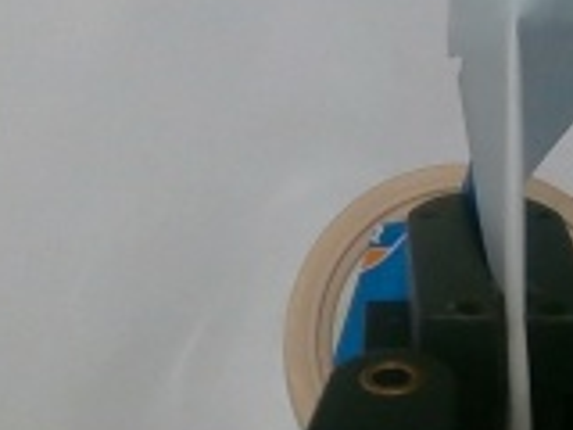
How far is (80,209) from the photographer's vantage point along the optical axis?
0.269 m

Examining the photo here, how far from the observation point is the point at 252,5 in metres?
0.291

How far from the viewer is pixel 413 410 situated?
0.071 meters

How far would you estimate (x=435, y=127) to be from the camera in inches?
10.81

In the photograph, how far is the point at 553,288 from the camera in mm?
90

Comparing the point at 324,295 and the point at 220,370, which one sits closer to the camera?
the point at 324,295

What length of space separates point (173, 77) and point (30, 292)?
0.086 m

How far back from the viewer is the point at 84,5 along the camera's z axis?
0.293m

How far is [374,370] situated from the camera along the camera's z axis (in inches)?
3.09

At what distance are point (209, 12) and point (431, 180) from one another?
0.151m

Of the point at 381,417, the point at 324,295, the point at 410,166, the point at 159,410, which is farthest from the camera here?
the point at 410,166

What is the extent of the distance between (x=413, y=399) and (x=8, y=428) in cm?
20.4

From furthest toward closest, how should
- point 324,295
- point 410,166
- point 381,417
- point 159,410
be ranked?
point 410,166 > point 159,410 > point 324,295 > point 381,417

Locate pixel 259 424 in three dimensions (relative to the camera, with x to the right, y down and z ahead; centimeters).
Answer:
(-0.8, 6.6, 24.5)

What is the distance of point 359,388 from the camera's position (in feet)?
0.248

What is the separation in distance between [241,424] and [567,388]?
6.89 inches

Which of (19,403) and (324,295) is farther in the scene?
(19,403)

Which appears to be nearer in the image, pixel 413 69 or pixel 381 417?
pixel 381 417

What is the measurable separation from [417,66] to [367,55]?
0.018m

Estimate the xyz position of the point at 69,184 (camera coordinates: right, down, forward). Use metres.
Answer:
(-0.069, -0.009, 0.272)

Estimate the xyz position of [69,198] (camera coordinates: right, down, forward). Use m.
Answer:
(-0.069, -0.005, 0.271)

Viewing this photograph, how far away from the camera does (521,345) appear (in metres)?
0.083
